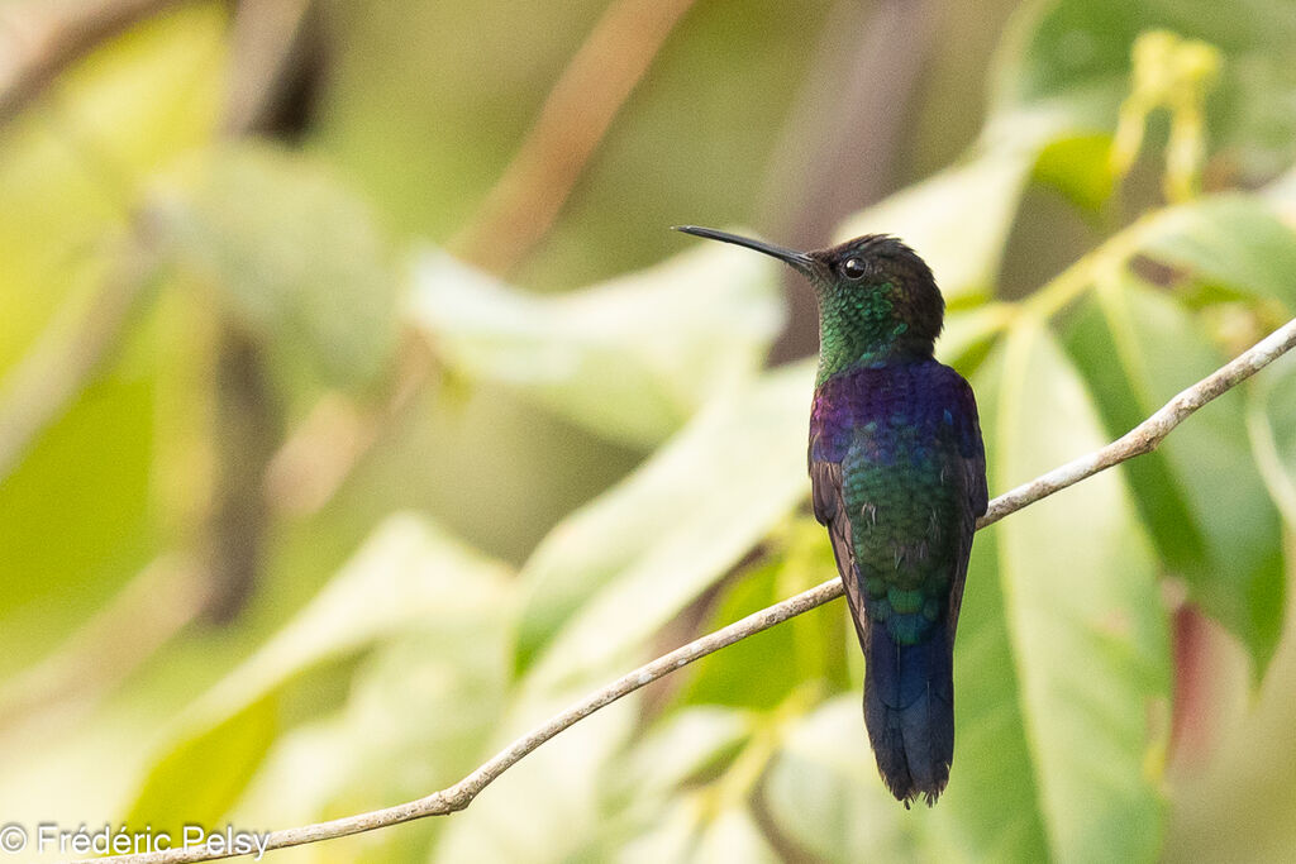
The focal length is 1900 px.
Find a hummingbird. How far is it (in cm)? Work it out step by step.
Position in the image: (895, 490)
Opposite edges: (863, 235), (930, 801)
Apparent size = √((930 - 863)² + (801 - 235)²) = 570 px
Actual size ≈ 8.0 cm
Distance from the camera = focal length × actual size / apparent size = 1900 × 8.0 / 570 = 26.7 cm
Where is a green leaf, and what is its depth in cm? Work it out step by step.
Position in the image: (1189, 463)
Opposite edges: (1111, 283), (1271, 657)
Apparent size = √((1271 - 1111)² + (657 - 283)²) = 407 px
Actual size ≈ 6.7 cm
Distance from the camera = focal length × actual size / apparent size = 1900 × 6.7 / 407 = 31.3 cm
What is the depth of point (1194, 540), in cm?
31.5
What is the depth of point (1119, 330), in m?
0.316
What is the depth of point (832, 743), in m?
0.326
